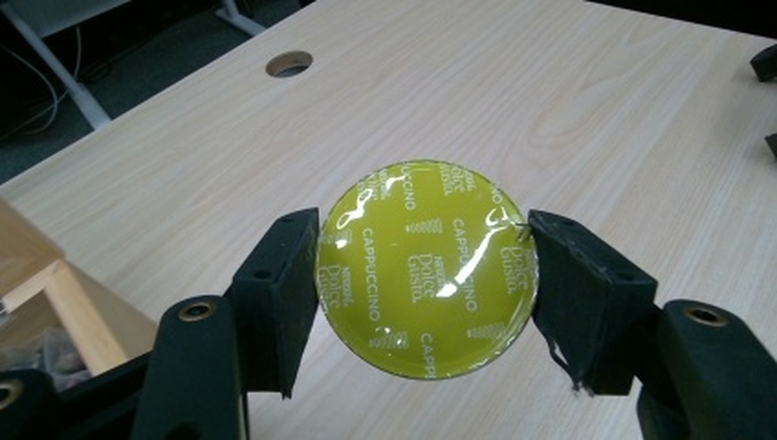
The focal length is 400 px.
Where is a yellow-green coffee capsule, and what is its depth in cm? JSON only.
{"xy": [427, 261], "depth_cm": 8.7}
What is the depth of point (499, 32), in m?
0.40
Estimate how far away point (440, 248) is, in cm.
8.8
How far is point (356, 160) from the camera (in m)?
0.31
